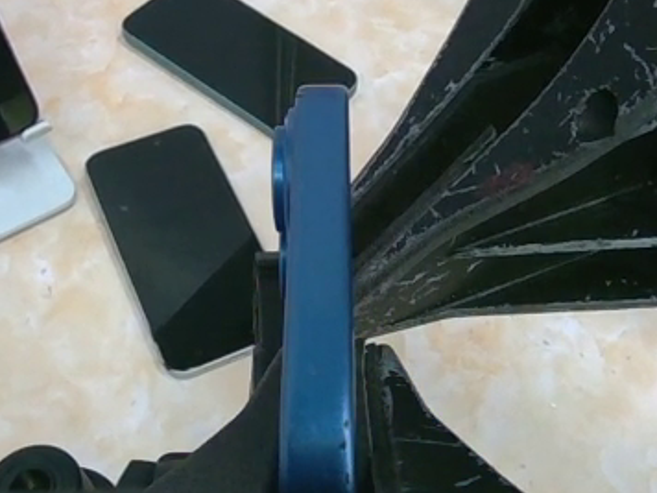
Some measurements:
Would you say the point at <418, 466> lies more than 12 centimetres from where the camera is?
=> no
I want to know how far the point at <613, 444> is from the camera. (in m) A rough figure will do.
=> Close to 0.38 metres.
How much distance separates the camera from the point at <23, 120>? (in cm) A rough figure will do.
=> Roughly 41 centimetres.
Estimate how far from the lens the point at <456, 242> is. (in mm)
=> 157 millimetres from the camera.
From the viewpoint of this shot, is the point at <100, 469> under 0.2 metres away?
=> no
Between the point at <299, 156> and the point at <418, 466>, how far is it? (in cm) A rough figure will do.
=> They're about 4 centimetres apart.
